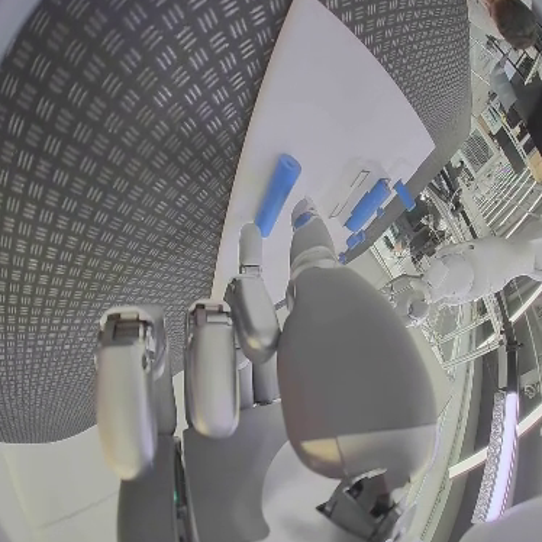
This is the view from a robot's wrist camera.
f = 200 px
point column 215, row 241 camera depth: 15 cm
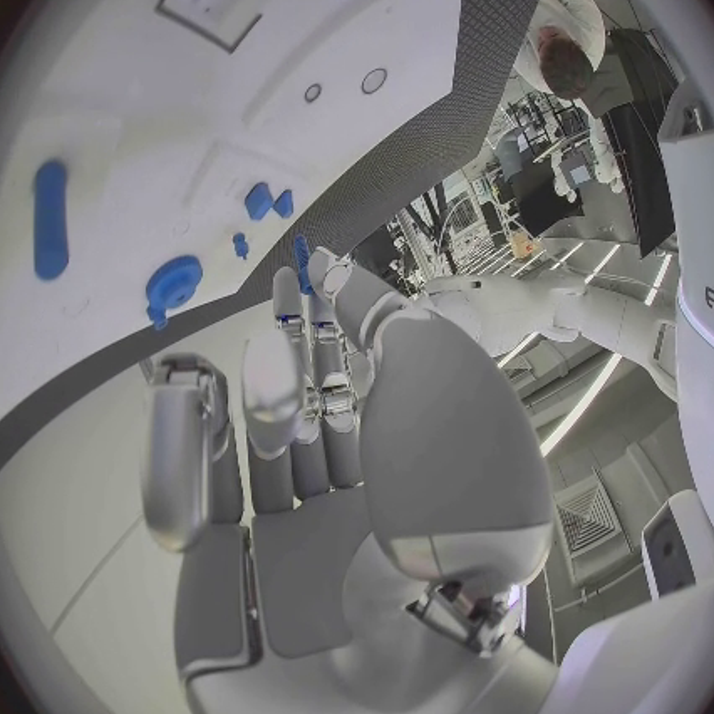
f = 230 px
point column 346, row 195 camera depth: 31 cm
